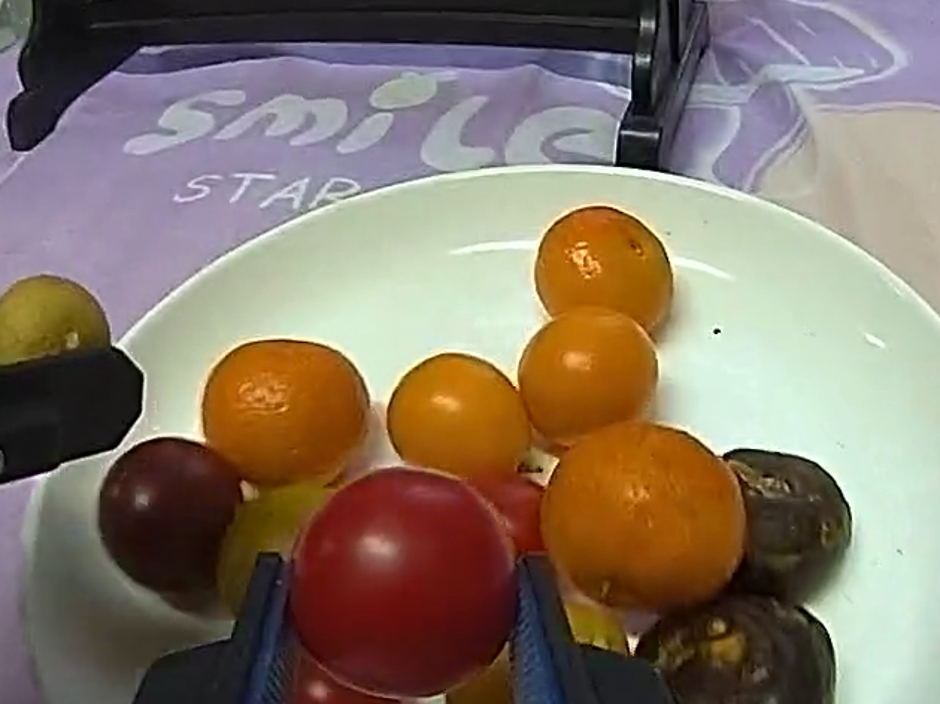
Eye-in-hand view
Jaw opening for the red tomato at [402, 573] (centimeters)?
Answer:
About 2.7 cm.
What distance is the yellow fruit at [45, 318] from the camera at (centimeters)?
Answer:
About 15.0 cm.
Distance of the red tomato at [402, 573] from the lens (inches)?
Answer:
About 4.0 in.
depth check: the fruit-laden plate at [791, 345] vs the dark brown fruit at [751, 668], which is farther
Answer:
The fruit-laden plate.
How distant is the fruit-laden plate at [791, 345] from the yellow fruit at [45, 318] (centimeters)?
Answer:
About 21.0 cm.
